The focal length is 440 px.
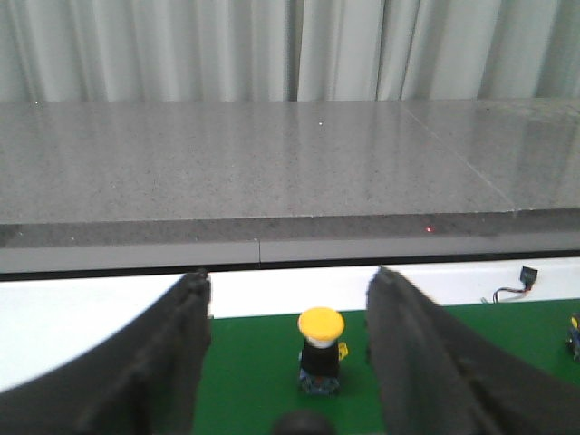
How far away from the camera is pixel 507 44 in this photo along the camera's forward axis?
1245mm

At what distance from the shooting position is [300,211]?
0.640 meters

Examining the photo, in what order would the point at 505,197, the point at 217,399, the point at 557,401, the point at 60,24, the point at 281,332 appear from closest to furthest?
the point at 557,401 → the point at 217,399 → the point at 281,332 → the point at 505,197 → the point at 60,24

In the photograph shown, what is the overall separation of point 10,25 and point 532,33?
52.52 inches

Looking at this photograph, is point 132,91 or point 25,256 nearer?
point 25,256

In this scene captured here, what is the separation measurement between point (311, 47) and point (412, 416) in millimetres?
1158

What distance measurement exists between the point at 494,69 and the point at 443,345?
1371mm

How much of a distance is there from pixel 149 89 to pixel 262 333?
91.2 centimetres

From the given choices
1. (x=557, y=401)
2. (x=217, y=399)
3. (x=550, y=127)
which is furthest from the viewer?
(x=550, y=127)

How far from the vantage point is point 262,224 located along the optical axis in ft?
2.070

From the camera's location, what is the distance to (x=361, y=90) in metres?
1.219

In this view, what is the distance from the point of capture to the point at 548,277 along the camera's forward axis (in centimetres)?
66.1

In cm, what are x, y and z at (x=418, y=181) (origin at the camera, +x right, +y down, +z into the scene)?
(21.1, -2.6, 73.7)

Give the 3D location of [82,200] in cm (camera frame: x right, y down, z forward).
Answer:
(-30.8, 0.5, 66.1)

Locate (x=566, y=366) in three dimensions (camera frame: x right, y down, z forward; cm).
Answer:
(26.2, 16.0, 42.4)

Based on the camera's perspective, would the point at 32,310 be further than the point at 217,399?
Yes

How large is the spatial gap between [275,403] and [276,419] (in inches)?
0.59

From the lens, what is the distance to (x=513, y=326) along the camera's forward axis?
47.2 cm

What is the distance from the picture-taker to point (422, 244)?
26.99 inches

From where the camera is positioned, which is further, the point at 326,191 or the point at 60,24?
the point at 60,24

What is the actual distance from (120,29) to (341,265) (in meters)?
0.829

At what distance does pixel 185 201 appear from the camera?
2.170 ft

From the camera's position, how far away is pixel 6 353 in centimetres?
52.2
